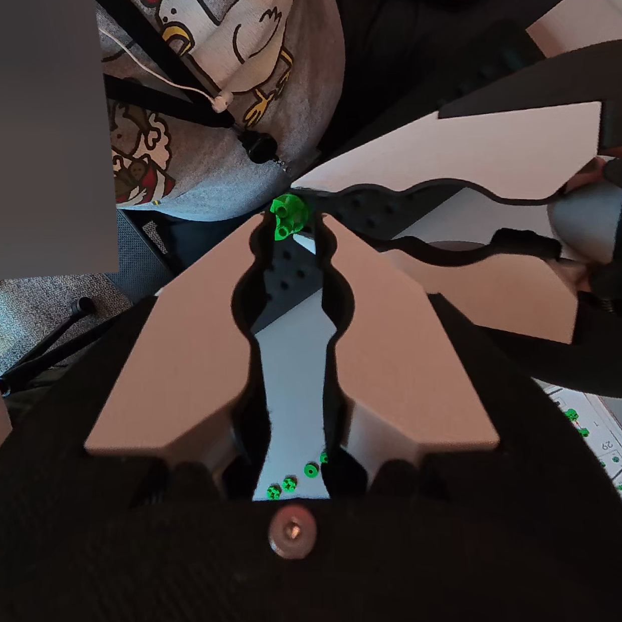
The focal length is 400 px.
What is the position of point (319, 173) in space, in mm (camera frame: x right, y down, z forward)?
(3, -52, 143)

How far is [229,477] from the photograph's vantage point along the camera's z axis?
1.299 feet

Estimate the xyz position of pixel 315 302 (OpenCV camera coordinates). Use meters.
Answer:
(0.003, -0.013, 0.436)

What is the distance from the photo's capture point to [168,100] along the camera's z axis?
0.28 m

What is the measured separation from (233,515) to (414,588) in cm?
2.3

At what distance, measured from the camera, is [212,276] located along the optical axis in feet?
0.33

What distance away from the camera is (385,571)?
0.171 ft

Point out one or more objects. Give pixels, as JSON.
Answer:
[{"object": "booklet", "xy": [616, 467]}]

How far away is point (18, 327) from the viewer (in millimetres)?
1389

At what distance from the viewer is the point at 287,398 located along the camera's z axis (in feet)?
1.56

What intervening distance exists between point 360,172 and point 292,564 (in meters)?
0.11

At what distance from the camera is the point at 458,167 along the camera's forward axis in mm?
118

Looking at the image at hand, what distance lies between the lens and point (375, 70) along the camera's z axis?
449mm
